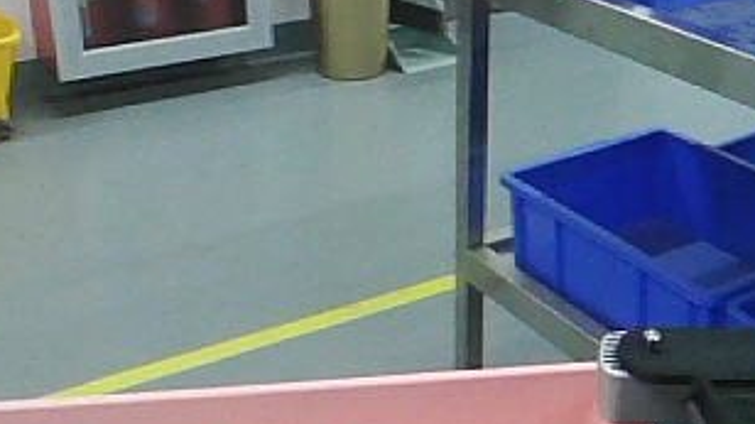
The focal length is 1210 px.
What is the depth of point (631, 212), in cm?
206.7
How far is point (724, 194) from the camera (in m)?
1.93
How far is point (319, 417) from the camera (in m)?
0.50
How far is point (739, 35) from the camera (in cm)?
151.5
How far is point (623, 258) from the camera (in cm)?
169.7
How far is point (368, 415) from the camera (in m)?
0.50
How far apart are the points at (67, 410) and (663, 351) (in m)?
0.24
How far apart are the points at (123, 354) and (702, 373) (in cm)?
217.4
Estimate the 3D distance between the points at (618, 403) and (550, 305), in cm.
149.9
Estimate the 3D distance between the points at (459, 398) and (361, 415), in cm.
4.1
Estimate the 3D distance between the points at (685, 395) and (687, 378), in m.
0.01
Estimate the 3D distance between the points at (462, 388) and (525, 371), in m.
0.03
